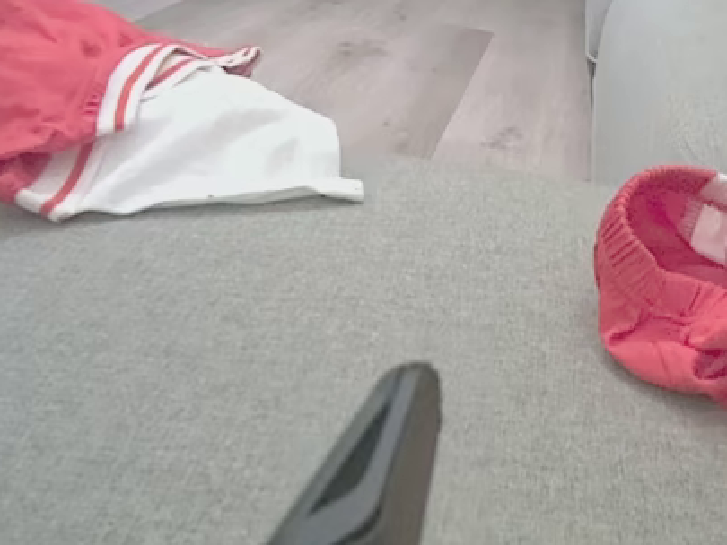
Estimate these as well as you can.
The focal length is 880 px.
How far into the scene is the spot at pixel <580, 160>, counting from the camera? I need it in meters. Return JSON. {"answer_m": 1.554}
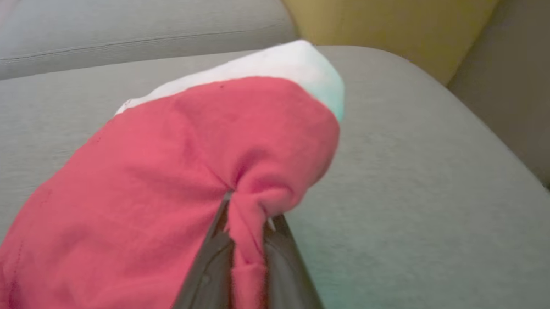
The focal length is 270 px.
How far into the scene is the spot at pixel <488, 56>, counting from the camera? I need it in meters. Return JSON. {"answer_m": 0.534}
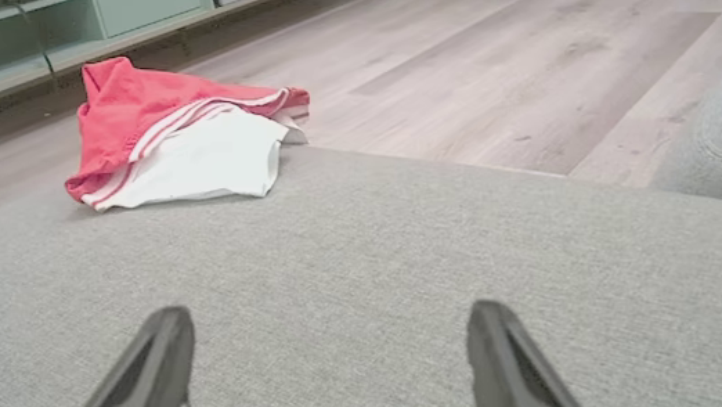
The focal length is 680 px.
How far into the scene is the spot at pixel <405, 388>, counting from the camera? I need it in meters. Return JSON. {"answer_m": 0.254}
